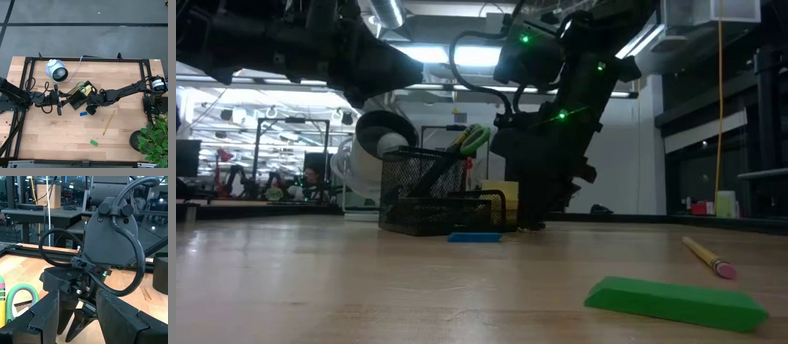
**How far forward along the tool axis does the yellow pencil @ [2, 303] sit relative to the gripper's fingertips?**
Ignoring sideways offset, the yellow pencil @ [2, 303] is ahead of the fingertips along the approach axis by 6.3 cm.

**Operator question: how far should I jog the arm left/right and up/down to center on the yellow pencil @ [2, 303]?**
The in-plane displacement between the gripper axis and the yellow pencil @ [2, 303] amounts to 7.5 cm to the left and 4.3 cm down.

